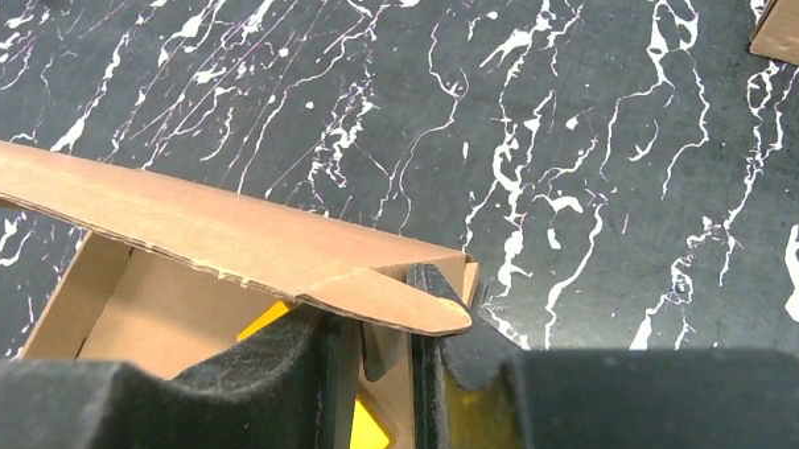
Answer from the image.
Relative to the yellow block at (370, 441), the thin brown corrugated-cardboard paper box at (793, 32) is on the right in the image.
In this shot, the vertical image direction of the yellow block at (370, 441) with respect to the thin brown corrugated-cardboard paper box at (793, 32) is down.
